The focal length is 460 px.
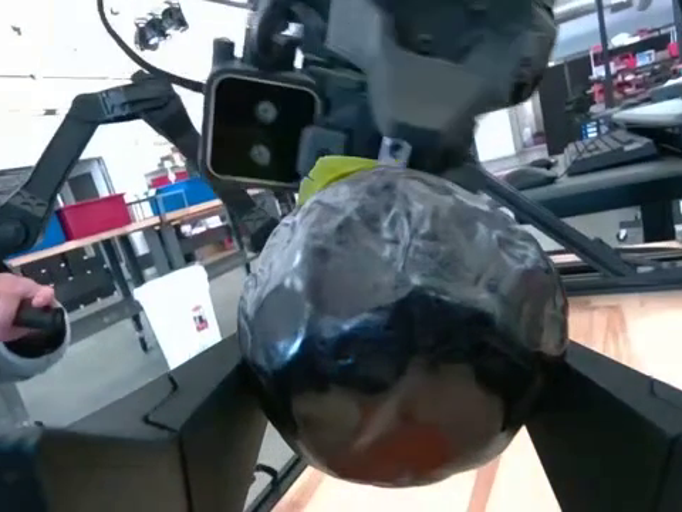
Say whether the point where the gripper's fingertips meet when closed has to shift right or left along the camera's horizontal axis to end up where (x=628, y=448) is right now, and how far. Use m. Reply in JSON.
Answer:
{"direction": "right", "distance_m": 0.029}

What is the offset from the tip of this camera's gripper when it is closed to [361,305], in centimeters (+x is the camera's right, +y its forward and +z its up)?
(-1.0, -3.8, 1.2)

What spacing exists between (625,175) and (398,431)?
89.2 cm

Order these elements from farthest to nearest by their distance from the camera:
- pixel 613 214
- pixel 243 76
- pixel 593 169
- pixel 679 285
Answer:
pixel 593 169, pixel 613 214, pixel 679 285, pixel 243 76

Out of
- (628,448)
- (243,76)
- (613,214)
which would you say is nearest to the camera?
(628,448)

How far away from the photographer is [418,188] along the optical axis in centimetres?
8.1

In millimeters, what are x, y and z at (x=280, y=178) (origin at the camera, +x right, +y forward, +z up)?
(-26, 203, 34)

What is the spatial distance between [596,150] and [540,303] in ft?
3.43

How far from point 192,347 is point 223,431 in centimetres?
302.5

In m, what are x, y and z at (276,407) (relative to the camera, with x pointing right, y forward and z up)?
(-0.011, 0.079, -0.026)

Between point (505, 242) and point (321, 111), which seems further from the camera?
point (321, 111)

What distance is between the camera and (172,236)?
3.44 metres

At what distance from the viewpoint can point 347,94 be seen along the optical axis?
7.11 inches

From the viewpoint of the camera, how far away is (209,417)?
0.222 feet

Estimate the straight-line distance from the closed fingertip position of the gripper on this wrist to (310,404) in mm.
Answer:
38

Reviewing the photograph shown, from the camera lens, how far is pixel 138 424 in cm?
5.9

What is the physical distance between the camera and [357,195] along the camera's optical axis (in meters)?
0.08

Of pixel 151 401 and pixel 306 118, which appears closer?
pixel 151 401

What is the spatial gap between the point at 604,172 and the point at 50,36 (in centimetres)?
547.2

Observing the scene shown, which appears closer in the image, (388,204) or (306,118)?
(388,204)

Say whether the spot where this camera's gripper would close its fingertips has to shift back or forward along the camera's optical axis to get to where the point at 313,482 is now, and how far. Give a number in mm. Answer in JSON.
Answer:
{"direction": "forward", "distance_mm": 227}

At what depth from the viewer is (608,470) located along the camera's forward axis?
69 mm

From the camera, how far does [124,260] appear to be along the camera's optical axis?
11.814 ft

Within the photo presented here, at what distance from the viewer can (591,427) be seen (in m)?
0.07

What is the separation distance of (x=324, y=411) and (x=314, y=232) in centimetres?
3.0

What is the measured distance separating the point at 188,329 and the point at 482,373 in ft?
9.87

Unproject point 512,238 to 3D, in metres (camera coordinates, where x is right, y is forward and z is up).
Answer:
(0.030, 0.080, 0.003)
